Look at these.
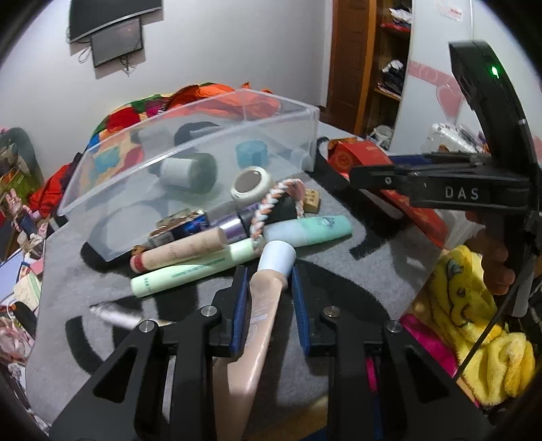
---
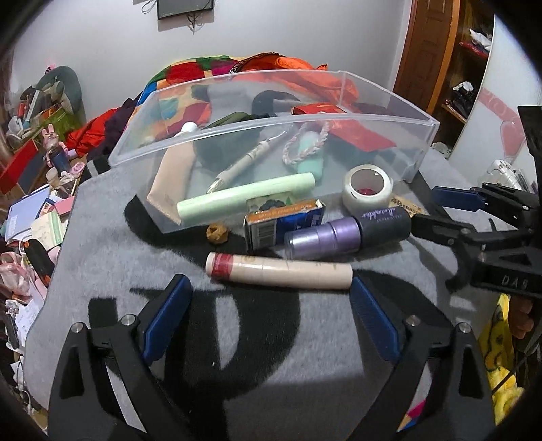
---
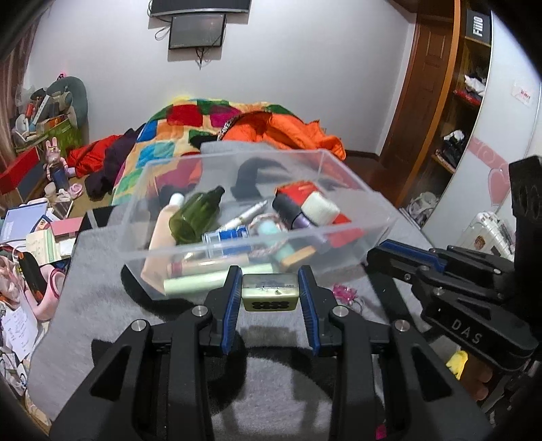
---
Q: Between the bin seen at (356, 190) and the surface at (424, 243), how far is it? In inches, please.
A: 6.8
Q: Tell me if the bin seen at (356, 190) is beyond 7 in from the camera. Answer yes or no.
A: Yes.
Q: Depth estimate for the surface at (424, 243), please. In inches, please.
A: 10.9
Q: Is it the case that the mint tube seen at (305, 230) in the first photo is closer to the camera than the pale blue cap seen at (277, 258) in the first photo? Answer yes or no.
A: No.
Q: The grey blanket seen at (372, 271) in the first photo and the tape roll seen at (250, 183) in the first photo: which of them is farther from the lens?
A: tape roll
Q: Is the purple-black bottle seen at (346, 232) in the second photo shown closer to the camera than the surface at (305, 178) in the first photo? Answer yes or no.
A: Yes.
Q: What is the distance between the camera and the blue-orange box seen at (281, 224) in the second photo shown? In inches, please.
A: 4.8
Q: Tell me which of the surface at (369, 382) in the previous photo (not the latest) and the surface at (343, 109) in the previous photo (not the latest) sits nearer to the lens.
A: surface at (369, 382) in the previous photo (not the latest)
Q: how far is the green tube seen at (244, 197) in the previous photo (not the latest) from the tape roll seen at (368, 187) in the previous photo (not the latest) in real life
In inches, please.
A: 3.7
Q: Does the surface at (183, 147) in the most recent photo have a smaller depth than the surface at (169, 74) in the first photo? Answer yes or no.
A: Yes.
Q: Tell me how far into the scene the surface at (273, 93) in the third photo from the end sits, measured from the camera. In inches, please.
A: 75.3
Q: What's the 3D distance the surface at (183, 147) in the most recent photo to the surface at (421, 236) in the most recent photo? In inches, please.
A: 27.6
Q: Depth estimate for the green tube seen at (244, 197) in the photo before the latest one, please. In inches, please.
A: 5.6
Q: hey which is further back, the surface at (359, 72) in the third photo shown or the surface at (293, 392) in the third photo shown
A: surface at (359, 72) in the third photo shown
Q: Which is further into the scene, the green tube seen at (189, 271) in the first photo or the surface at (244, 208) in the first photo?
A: surface at (244, 208) in the first photo
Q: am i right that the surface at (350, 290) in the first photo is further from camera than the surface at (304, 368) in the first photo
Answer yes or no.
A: Yes.
